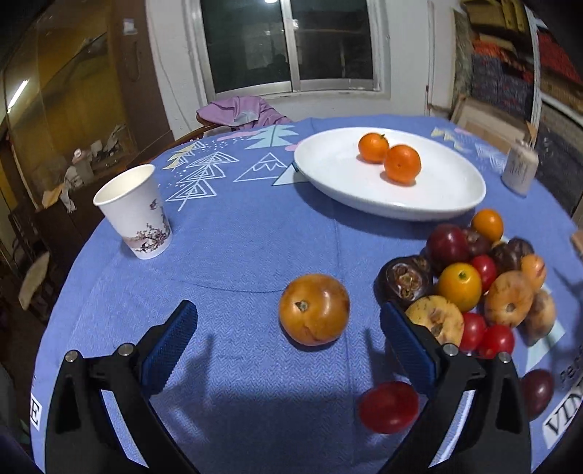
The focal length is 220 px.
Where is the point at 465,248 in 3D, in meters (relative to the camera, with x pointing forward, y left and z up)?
(0.137, -0.141, -0.006)

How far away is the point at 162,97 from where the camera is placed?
0.988m

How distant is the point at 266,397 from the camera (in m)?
0.110

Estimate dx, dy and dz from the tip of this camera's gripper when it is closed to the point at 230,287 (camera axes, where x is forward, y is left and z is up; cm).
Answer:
(4.4, 4.7, -0.3)

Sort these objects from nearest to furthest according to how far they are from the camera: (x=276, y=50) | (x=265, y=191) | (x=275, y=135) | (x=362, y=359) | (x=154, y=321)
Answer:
(x=362, y=359) < (x=154, y=321) < (x=265, y=191) < (x=275, y=135) < (x=276, y=50)

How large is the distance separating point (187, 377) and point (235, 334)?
0.157ft

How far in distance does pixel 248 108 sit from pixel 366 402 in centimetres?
108.5

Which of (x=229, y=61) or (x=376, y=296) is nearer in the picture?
(x=376, y=296)

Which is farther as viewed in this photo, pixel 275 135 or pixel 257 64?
pixel 257 64

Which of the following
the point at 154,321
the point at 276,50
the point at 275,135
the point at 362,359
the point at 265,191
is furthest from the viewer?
the point at 276,50

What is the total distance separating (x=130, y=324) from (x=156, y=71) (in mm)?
1429

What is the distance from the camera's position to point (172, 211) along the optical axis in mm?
273

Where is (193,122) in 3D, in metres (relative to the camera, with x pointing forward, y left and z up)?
(1.151, 0.581, 0.721)

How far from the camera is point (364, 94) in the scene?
1.103m

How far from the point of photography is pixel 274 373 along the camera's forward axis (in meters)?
0.122

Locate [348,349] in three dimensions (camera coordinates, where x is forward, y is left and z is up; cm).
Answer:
(12.8, -3.9, -7.0)

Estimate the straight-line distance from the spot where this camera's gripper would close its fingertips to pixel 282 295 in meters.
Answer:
0.005

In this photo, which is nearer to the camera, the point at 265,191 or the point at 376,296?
the point at 376,296

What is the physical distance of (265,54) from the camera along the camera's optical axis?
102.0 centimetres

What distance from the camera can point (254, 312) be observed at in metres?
0.156

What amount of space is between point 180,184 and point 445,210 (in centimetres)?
36.3

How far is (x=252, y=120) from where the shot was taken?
905 mm

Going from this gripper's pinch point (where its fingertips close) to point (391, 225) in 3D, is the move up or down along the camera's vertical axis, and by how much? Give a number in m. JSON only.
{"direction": "up", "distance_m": 0.049}

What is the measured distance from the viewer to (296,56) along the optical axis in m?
1.011

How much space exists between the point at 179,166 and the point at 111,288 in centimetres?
28.9

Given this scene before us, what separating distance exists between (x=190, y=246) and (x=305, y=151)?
189 mm

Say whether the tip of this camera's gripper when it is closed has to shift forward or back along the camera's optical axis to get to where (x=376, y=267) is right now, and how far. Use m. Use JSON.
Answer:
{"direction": "forward", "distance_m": 0.042}
